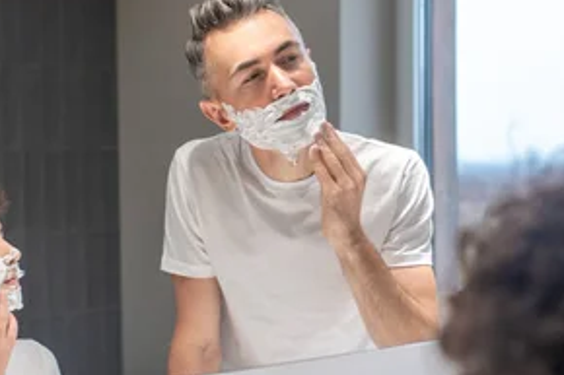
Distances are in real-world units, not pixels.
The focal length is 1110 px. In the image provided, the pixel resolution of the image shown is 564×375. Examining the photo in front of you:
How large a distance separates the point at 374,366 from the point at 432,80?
0.35 m

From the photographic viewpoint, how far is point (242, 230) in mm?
1228

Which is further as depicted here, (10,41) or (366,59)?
(366,59)

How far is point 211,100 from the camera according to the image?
3.81 ft

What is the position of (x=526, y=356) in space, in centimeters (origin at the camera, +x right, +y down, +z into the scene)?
(14, 10, 64)

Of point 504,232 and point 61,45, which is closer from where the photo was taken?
point 504,232

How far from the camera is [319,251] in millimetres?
1272

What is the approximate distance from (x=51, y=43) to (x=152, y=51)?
11 centimetres

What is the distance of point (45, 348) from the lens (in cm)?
108

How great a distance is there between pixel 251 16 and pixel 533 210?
0.57 m

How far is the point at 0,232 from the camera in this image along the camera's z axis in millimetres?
1045

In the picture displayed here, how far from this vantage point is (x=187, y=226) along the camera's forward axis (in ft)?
3.86

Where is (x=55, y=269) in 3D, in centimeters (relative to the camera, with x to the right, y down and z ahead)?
(-22, 8, 108)

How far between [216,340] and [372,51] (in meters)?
0.38

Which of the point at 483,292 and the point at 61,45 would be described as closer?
the point at 483,292

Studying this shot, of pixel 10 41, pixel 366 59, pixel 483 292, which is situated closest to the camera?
pixel 483 292

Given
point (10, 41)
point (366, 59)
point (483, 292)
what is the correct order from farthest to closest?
point (366, 59)
point (10, 41)
point (483, 292)

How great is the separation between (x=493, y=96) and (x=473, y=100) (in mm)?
29

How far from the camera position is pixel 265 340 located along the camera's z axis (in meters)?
1.24

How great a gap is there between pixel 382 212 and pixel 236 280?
0.68 ft

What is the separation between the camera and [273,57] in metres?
1.21

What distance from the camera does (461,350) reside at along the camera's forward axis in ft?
2.20

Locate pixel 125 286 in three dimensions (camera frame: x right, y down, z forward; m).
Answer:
(-0.16, 0.10, 1.12)
